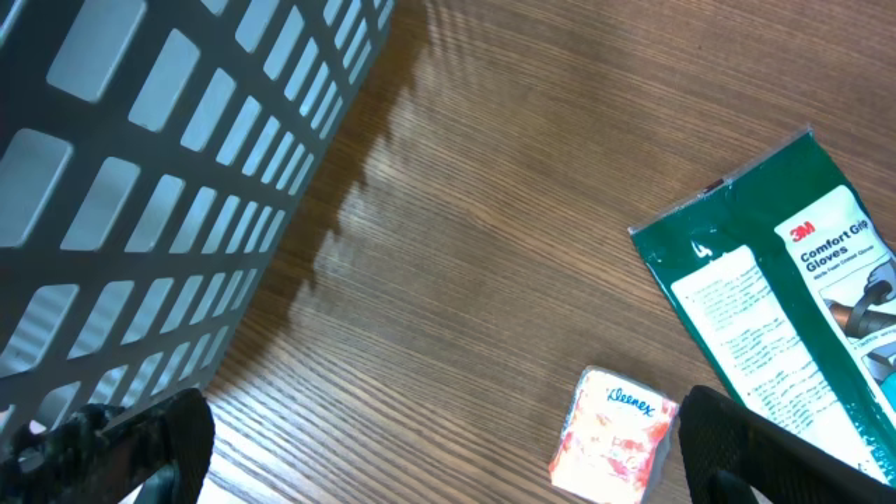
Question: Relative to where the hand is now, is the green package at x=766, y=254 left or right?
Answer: right

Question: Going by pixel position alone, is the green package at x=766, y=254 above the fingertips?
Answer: yes

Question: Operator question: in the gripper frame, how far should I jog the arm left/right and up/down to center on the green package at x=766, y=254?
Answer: right by 7.9 in, down by 2.1 in

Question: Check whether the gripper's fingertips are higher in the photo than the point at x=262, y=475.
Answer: yes

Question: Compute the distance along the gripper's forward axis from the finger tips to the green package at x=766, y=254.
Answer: 7.3 in

